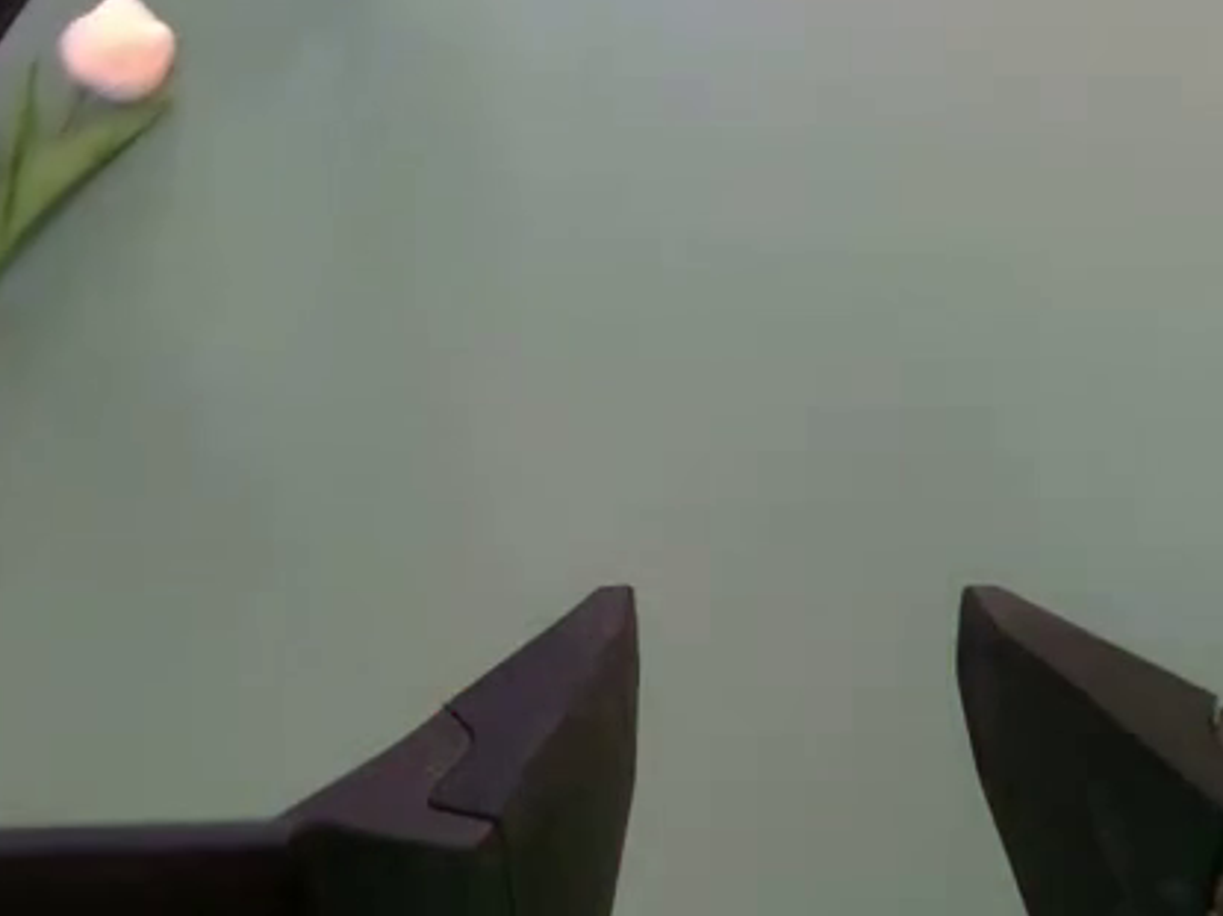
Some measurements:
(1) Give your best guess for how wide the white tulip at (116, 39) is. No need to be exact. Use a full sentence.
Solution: Side to side, the width of the white tulip at (116, 39) is about 4 cm.
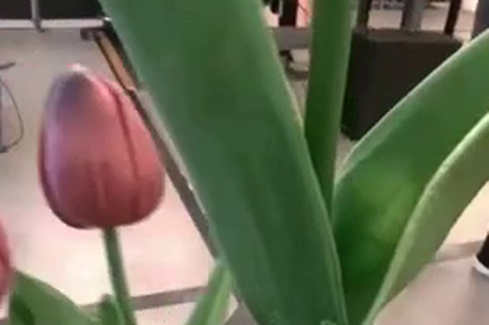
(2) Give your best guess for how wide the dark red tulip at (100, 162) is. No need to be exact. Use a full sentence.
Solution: Side to side, the width of the dark red tulip at (100, 162) is about 3 cm.
